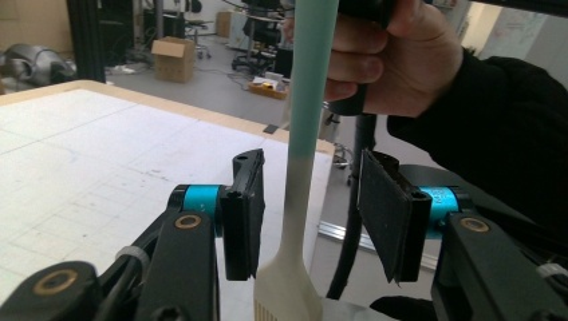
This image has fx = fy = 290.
Prompt: Quick one: depth of the point at column 536, row 126?
Response: 7.9 inches.

Prompt: What's the straight distance from the point at column 401, row 123 over to the point at column 501, row 19?
Response: 183.5 inches.

Prompt: Range to the point at column 401, row 123?
Response: 8.9 inches.

Prompt: Please compute the straight-line distance between the point at column 354, row 58 and the point at column 536, row 126.
Response: 5.8 inches.

